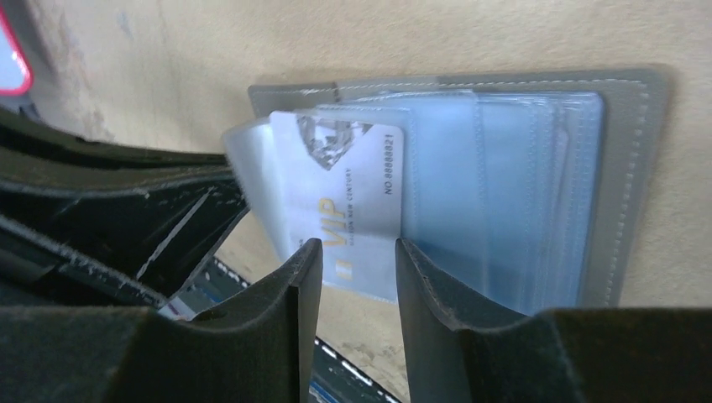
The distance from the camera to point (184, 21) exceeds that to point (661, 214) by 93 mm.
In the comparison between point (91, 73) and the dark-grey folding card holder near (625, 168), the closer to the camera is the dark-grey folding card holder near (625, 168).
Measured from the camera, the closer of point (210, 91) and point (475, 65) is point (475, 65).
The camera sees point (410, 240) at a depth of 148 mm.
